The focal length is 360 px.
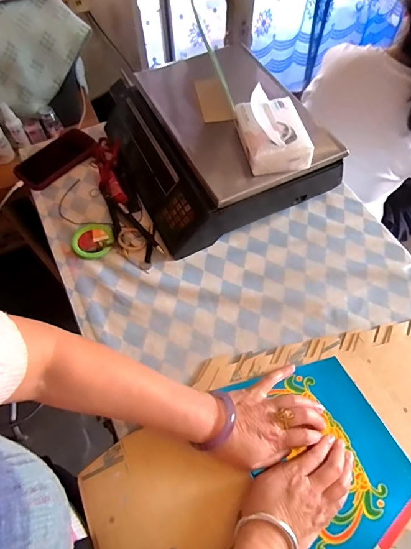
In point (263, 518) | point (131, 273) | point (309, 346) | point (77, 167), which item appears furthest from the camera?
point (77, 167)

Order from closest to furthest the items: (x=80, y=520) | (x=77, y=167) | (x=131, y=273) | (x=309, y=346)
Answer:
1. (x=80, y=520)
2. (x=309, y=346)
3. (x=131, y=273)
4. (x=77, y=167)

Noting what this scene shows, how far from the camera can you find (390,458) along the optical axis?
0.449m

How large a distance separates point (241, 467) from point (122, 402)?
0.162 metres

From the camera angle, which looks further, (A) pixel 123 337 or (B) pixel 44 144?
(B) pixel 44 144

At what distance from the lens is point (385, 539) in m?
0.402

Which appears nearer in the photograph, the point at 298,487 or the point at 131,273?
the point at 298,487

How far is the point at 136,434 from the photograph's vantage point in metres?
0.457

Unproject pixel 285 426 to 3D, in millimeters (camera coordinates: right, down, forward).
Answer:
(96, 183, 437)

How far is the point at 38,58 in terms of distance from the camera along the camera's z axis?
80.1cm

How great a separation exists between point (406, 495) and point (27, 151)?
84.4 centimetres

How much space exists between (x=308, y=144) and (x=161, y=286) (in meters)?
0.302

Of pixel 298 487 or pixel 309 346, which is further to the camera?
pixel 309 346

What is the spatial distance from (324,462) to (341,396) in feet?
0.326

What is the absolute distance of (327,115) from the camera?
0.865 metres

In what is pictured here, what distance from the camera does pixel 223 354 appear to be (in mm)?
514

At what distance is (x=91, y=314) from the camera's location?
54.8 cm

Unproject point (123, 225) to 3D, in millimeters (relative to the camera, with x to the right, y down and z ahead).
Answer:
(-143, -85, 630)

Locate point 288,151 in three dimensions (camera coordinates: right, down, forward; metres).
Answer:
(0.118, -0.176, 0.518)

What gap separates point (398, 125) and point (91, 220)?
0.672 meters

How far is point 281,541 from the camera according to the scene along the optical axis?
1.218 feet

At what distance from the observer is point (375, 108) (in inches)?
31.57

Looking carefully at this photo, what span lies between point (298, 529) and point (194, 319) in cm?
28.0
